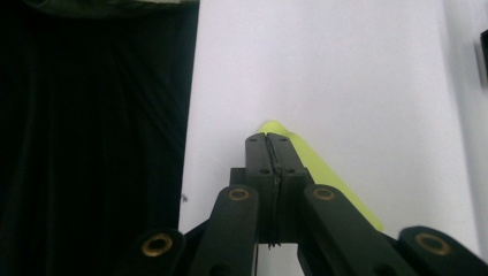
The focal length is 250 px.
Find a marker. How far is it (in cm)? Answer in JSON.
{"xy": [322, 169], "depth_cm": 11.4}
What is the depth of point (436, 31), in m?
0.124
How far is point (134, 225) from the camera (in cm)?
18.2
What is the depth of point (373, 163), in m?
0.113
